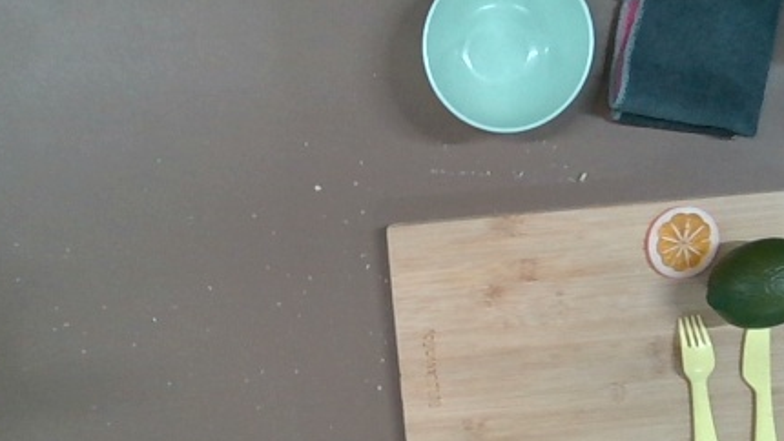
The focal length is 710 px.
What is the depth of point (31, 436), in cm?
61.0
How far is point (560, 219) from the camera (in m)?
0.555
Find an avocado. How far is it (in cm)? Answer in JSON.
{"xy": [766, 283], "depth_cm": 50.6}
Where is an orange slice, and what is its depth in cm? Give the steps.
Pixel: (682, 241)
Edge pixels: (646, 242), (719, 242)
Span in the image = 719 - 646 = 73 px
Physical span ≈ 5.8 cm
Distance = focal length * physical span / span in the image = 710 * 5.8 / 73 = 56.4 cm
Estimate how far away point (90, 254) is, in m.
0.575
